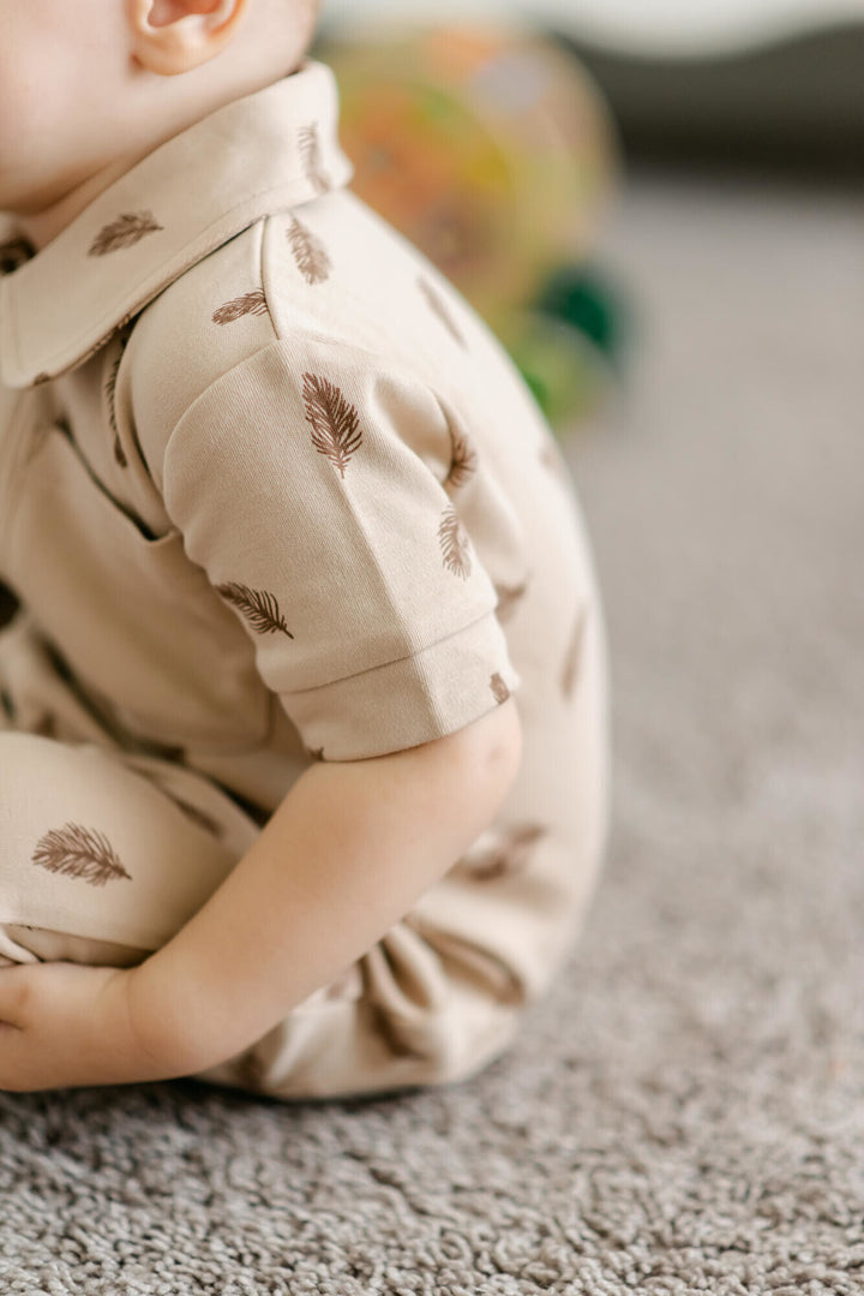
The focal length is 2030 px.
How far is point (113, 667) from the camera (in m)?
0.611
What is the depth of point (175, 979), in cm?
55.5
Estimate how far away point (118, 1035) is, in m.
0.557
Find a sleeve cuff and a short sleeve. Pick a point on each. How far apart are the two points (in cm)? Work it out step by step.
Sleeve cuff: pixel (408, 698), depth ≈ 53.1 cm
Short sleeve: pixel (341, 547), depth ≈ 52.6 cm
Gap in the image plane ≈ 4.3 cm
Depth gap = 53.1 − 52.6 = 0.5 cm
Total distance = √(gap in the image plane² + depth gap²) = √(4.3² + 0.5²) = 4.3 cm
